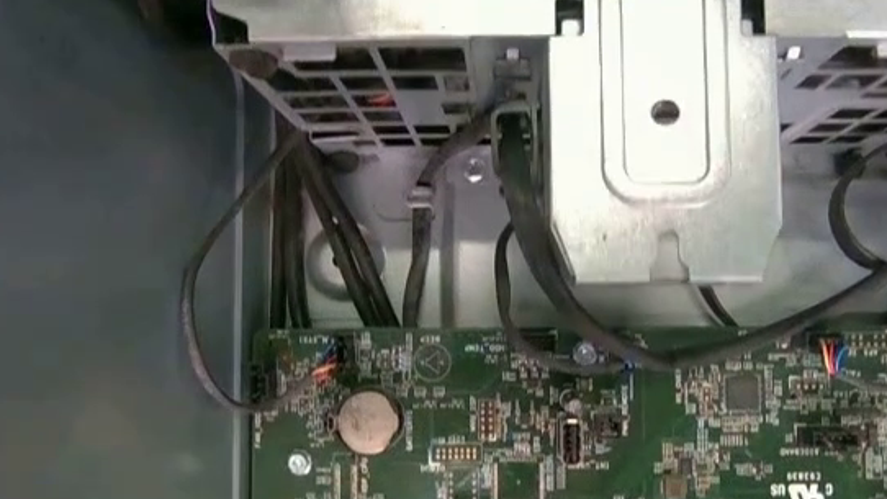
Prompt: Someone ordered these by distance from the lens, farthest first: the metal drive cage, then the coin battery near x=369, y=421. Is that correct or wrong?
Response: Wrong

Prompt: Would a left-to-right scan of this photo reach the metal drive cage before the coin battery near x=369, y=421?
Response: No

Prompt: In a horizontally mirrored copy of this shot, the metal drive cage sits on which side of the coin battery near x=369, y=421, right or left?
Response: Left

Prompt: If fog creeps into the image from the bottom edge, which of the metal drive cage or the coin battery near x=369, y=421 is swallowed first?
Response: The coin battery

